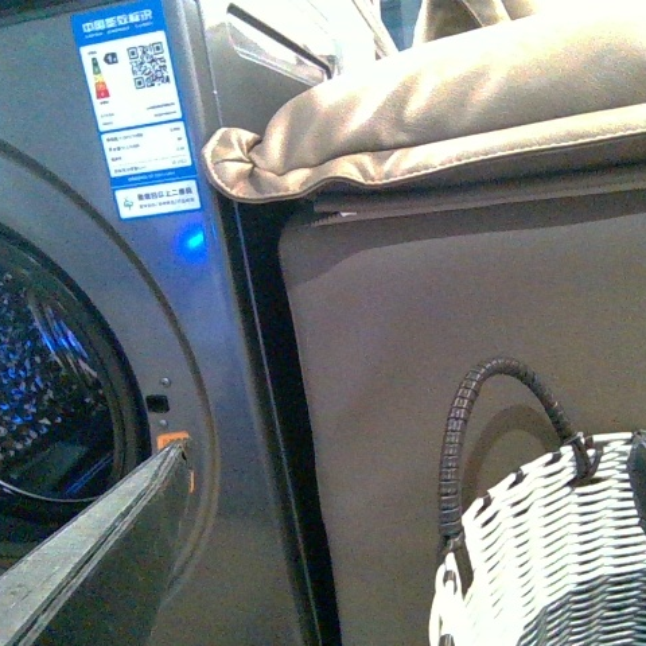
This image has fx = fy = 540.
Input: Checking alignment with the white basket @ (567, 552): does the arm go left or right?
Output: right
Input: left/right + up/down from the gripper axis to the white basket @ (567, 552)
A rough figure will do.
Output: 15 centimetres right; 26 centimetres down
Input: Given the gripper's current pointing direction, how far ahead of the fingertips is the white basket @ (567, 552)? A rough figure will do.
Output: 18 centimetres
